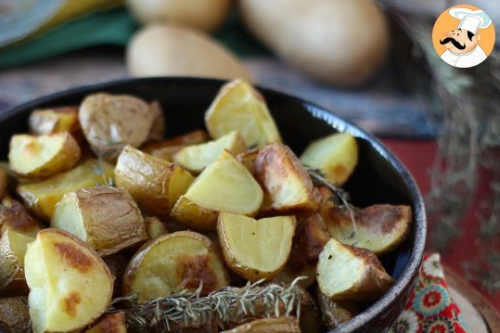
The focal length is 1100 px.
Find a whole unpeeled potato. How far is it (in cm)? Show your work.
Pixel: (181, 54)
Edge pixels: (128, 46), (245, 67)
Apparent size = √((245 − 128)² + (67 − 46)²) = 119 px
Actual size ≈ 8.5 cm
Depth = focal length × actual size / apparent size = 1100 × 8.5 / 119 = 78.6 cm
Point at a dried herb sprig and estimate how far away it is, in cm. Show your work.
Pixel: (211, 306)
Edge pixels: (109, 310), (299, 297)
Apparent size = √((299 − 109)² + (310 − 297)²) = 190 px
Actual size ≈ 8.2 cm
Depth = focal length × actual size / apparent size = 1100 × 8.2 / 190 = 47.5 cm
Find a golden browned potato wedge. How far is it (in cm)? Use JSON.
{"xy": [64, 285], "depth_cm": 45.8}
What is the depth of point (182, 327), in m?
0.47
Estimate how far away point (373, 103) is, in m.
0.83
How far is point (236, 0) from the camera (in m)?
0.89
